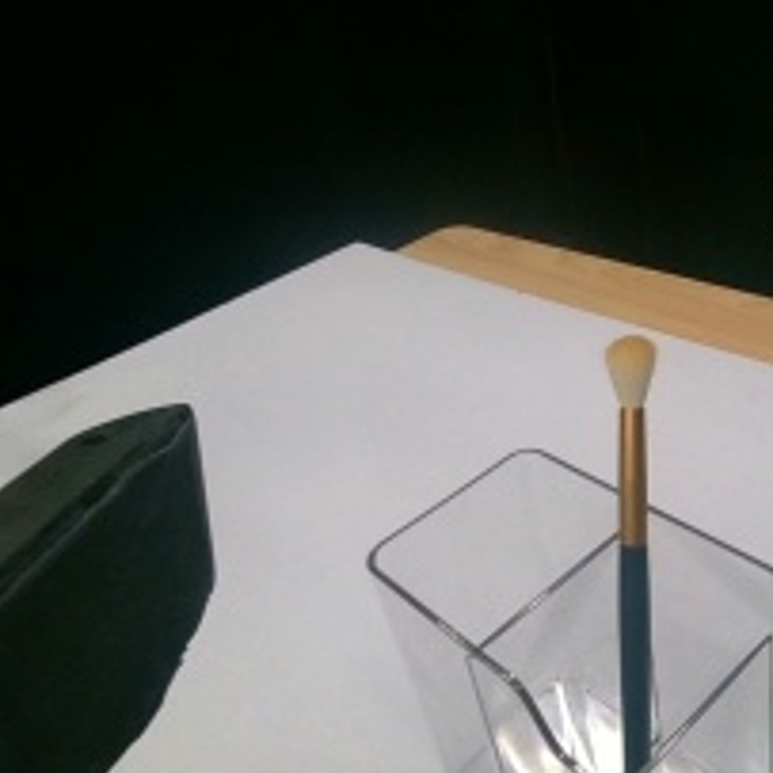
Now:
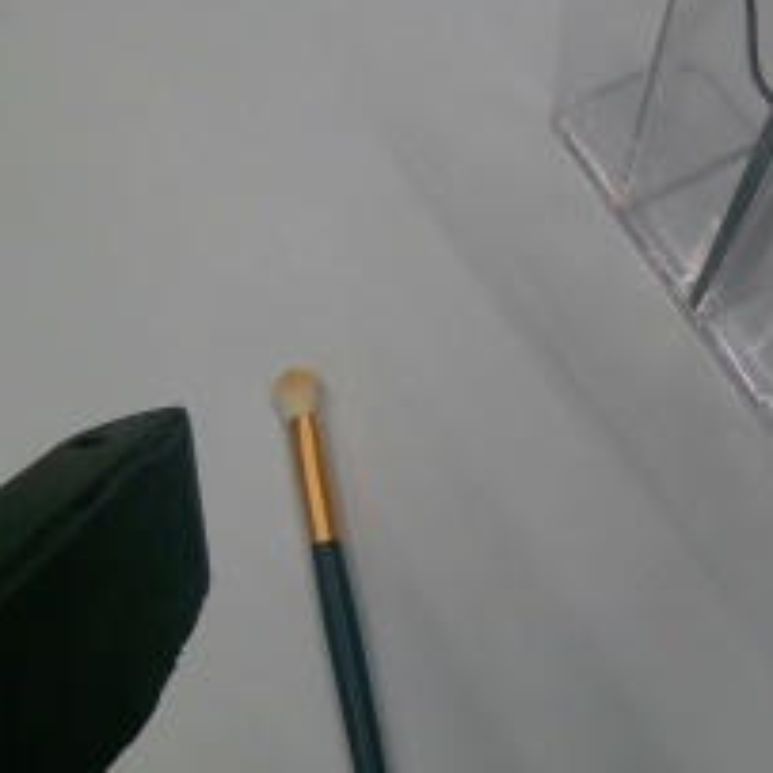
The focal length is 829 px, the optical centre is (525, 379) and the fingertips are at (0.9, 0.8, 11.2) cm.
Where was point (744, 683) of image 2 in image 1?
out of view
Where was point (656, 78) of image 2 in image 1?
[500, 756]
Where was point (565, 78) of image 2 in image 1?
[445, 757]
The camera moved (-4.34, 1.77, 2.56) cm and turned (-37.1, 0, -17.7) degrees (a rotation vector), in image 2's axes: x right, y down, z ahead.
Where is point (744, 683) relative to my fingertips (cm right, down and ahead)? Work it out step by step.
In image 1: out of view, so can't triangulate
Depth by eye ~ 20.4 cm
Right of the camera = (x - centre x) * depth / focal length = (744 - 525) * 20.4 / 829 = 5.4 cm
Down from the camera = (y - centre y) * depth / focal length = (683 - 379) * 20.4 / 829 = 7.5 cm
From the fingertips = (right, down, depth) - fingertips = (5.4, 7.5, 20.4) - (0.9, 0.8, 11.2) = (4.5, 6.7, 9.2) cm
Is that point where the fingertips would close? no
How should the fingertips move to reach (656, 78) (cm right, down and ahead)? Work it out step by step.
In image 1: (500, 756)
Lens distortion: small
With the camera's turn undone = (500, 756) rotated by (37.1, 0, 17.7) degrees = (477, 177)
Disparity in x = 477 - 656 = -179 px
Pixels from centre = 477 - 525 = -48 px
Depth = (focal length * move right - pixels from centre * move ahead) / disparity = (829 * (-4.34) - (-48) * 2.56) / (-179) = (-3597.86 - (-122.88)) / (-179) = -3474.98 / (-179) = 19.4 cm
Right of the camera = (x - centre x) * depth / focal length = (656 - 525) * 19.4 / 829 = 3.1 cm
Down from the camera = (y - centre y) * depth / focal length = (78 - 379) * 19.4 / 829 = -7.0 cm
From the fingertips = (right, down, depth) - fingertips = (3.1, -7.0, 19.4) - (0.9, 0.8, 11.2) = (2.2, -7.8, 8.2) cm
Is that point where the fingertips would close? no
